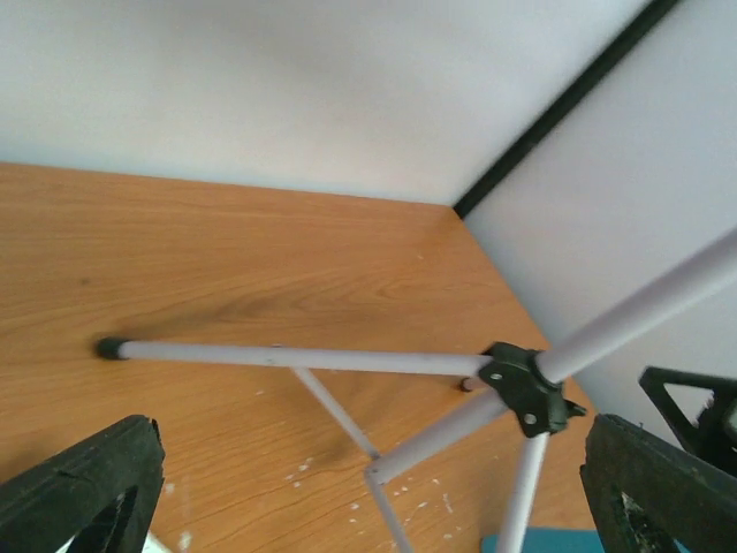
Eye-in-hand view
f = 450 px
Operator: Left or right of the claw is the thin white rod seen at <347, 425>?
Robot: left
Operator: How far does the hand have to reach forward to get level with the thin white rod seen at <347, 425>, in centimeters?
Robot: 21.7
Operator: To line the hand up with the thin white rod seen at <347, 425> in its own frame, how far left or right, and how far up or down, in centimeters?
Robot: left: 1.9; down: 19.7
